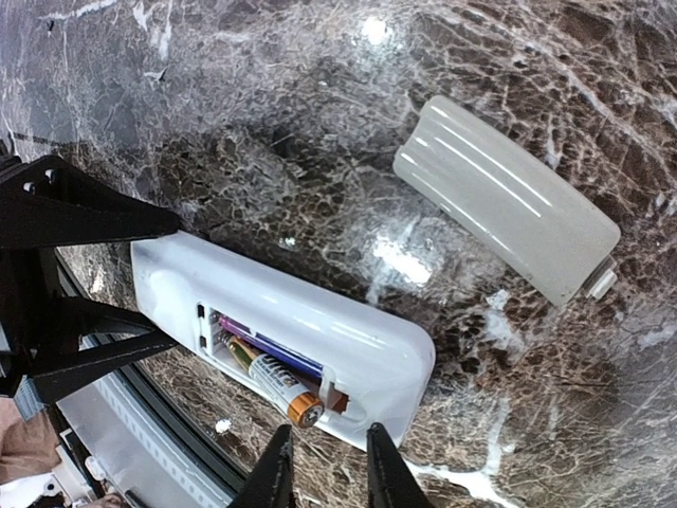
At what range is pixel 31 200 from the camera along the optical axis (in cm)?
9.3

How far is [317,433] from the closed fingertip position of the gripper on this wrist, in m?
0.05

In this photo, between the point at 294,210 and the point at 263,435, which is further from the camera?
the point at 263,435

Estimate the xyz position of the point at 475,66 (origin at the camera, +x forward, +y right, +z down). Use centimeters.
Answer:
(7.5, 3.5, -4.6)

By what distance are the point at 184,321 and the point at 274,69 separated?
9.5 cm

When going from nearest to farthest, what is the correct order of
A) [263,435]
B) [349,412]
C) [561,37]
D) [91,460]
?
[561,37] < [349,412] < [263,435] < [91,460]

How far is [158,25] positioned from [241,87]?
0.205 feet

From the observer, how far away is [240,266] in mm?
116

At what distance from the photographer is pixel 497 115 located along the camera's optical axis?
76 millimetres

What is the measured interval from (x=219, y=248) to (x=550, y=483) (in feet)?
0.48

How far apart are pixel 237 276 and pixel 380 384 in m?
0.06

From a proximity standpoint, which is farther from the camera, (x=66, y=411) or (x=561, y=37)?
(x=66, y=411)

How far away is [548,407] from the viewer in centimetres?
8.8

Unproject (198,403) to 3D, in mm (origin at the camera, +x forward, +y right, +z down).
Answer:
(188, -75, 86)

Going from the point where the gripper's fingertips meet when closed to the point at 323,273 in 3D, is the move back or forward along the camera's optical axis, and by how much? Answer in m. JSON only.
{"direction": "forward", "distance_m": 0.022}

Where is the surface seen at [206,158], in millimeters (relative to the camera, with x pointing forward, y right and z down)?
(128, -46, -36)

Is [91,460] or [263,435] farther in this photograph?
[91,460]

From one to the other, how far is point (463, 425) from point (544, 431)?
2.7 cm

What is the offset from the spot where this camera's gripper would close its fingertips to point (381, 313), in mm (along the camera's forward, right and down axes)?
(6, 14, -35)

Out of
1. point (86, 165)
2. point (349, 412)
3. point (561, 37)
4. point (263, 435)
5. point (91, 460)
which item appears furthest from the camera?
point (91, 460)

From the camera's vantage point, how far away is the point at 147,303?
0.464 ft

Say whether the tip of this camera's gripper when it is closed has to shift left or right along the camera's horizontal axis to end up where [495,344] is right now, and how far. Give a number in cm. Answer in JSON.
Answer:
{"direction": "right", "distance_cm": 4.6}

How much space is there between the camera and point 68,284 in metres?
0.26

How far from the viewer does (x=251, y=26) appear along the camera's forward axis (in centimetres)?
10.2

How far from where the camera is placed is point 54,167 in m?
0.12

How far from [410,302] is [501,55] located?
0.233 ft

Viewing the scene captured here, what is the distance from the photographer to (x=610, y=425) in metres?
0.08
